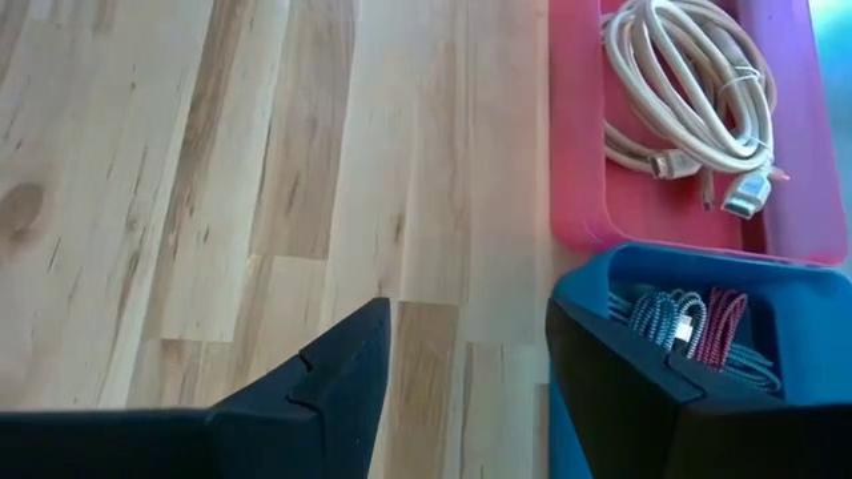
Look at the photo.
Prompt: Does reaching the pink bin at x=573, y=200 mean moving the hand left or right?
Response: The pink bin at x=573, y=200? right.

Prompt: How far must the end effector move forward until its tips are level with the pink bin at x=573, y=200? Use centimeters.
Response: Approximately 16.4 cm.

